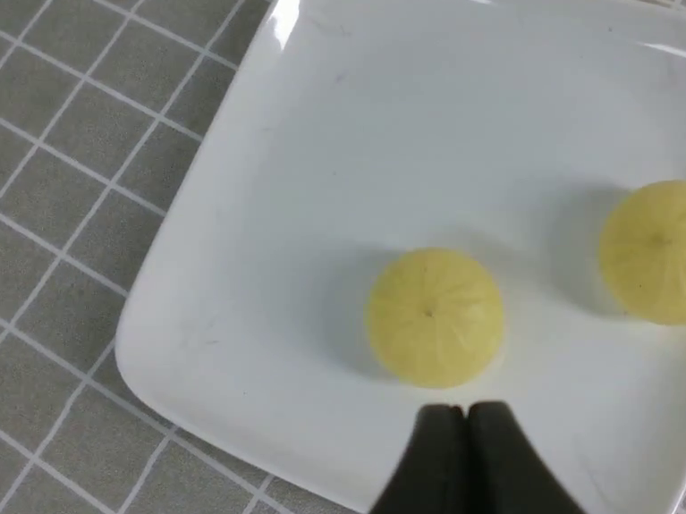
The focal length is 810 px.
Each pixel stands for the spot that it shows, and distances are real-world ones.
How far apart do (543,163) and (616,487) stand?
14.2 cm

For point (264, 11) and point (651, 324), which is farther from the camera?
point (264, 11)

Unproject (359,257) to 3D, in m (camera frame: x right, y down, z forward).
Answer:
(0.007, 0.000, 0.364)

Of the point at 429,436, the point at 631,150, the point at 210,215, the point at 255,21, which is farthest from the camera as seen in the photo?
the point at 255,21

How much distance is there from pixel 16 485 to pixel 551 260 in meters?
0.254

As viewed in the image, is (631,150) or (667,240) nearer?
(667,240)

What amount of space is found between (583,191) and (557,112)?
0.041 meters

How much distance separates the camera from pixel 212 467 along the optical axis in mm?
354

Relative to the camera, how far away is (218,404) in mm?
352

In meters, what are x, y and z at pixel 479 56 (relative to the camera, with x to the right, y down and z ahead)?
(0.065, -0.095, 0.380)

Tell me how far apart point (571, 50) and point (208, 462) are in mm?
245

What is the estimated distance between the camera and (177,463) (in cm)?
35.9

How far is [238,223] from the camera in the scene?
1.254 ft

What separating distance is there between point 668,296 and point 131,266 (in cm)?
24.4

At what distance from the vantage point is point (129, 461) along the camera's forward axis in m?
0.365

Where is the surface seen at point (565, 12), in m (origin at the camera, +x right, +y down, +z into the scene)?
(0.101, -0.112, 0.362)

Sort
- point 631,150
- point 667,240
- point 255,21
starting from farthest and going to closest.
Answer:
point 255,21 > point 631,150 > point 667,240

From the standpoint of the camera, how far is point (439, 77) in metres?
0.382

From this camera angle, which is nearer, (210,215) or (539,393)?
(539,393)

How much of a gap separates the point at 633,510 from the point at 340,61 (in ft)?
0.795

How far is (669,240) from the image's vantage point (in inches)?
11.41

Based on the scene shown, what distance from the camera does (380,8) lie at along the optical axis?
1.299 ft

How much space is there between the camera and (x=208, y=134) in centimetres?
38.6
